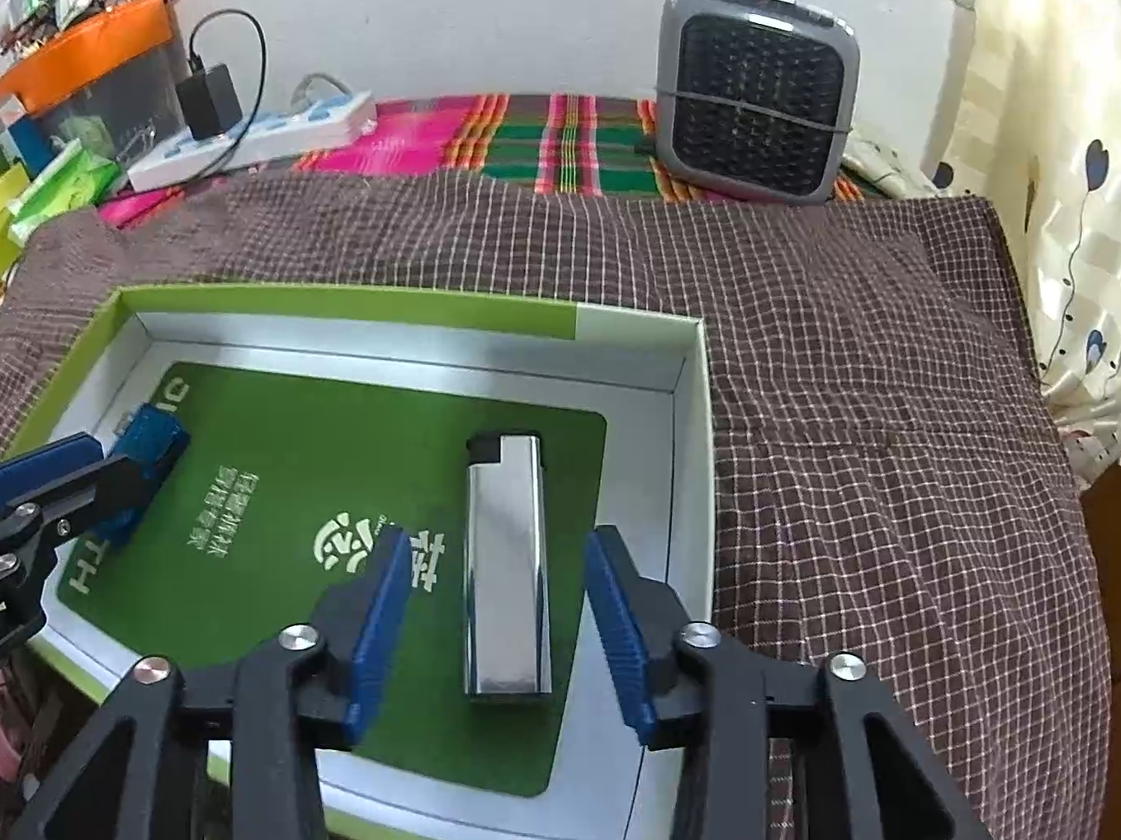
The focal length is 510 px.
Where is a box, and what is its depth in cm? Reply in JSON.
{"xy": [692, 452], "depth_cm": 12.8}
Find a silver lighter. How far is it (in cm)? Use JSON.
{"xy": [505, 559], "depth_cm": 12.7}
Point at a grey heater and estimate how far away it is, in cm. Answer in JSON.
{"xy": [755, 95], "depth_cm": 21.0}
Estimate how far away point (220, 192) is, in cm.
27.4
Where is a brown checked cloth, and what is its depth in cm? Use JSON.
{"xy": [870, 393], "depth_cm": 16.2}
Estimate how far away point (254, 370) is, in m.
0.186
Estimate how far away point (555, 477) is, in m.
0.151
